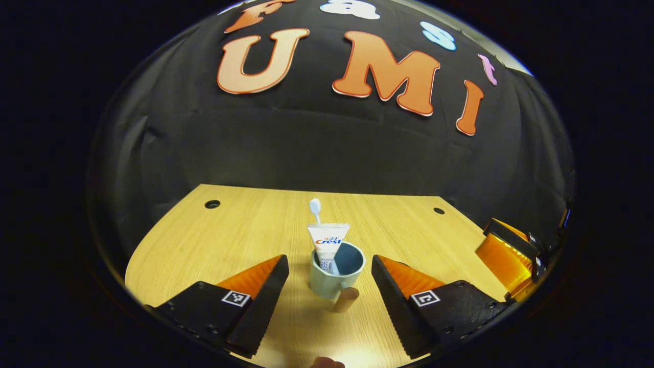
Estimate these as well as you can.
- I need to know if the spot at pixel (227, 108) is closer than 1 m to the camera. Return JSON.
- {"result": true}
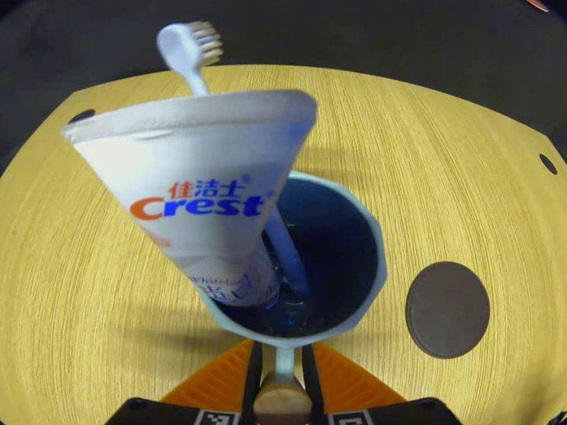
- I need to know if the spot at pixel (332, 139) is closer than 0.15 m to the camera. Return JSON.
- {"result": false}
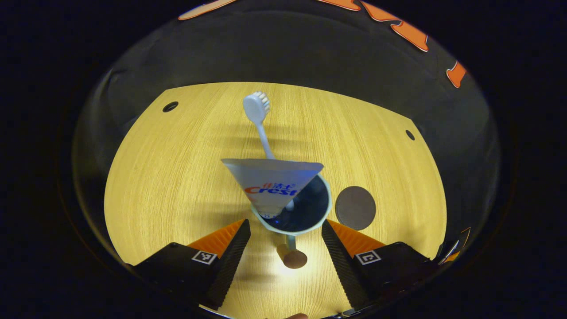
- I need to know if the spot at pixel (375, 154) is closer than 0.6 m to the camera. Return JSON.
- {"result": true}
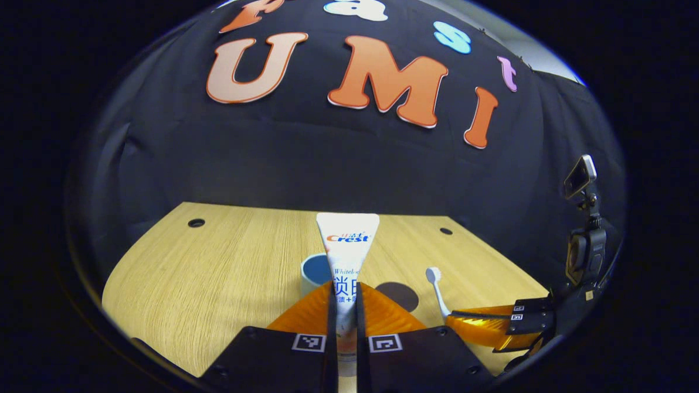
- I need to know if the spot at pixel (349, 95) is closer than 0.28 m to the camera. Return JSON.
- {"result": false}
